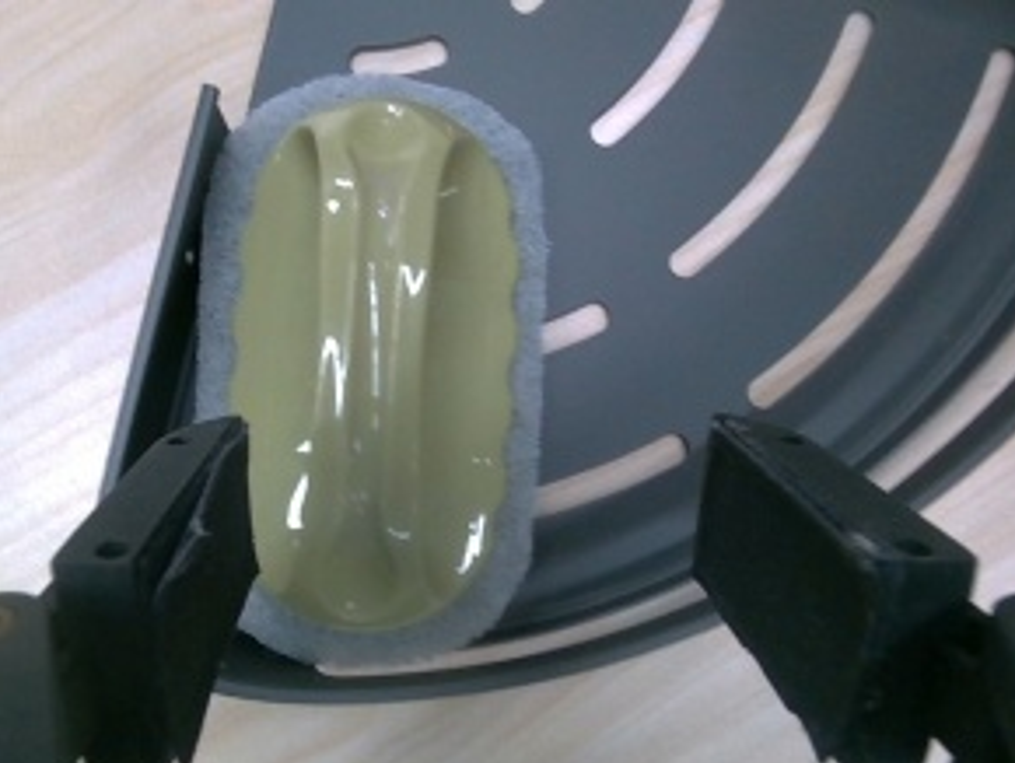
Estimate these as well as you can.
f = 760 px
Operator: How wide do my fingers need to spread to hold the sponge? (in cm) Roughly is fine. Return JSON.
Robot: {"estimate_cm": 8}
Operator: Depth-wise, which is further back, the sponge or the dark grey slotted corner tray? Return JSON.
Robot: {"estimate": "dark grey slotted corner tray"}
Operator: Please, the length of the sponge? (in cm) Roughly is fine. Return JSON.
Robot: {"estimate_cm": 13}
